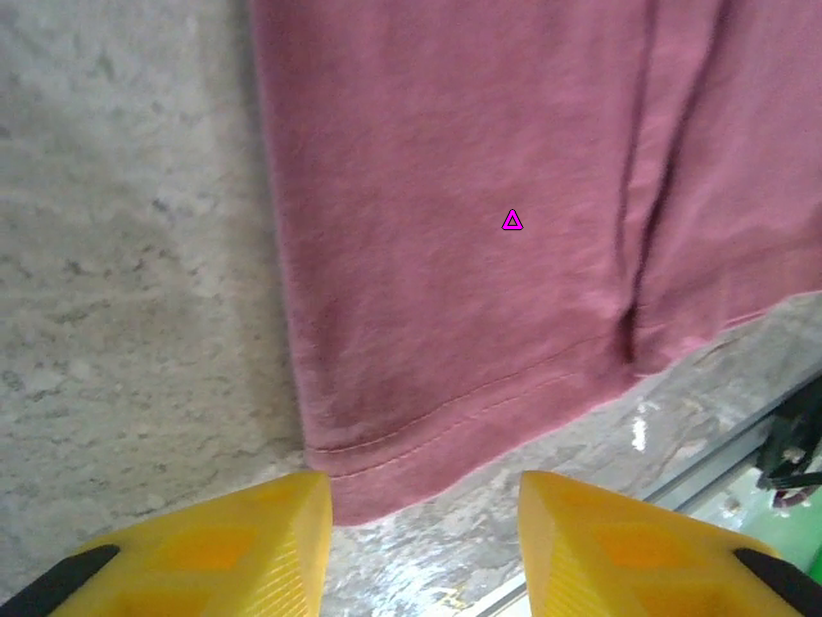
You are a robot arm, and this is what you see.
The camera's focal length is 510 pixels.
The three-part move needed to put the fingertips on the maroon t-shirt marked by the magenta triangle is 0.018 m right, 0.044 m up and 0.033 m forward.
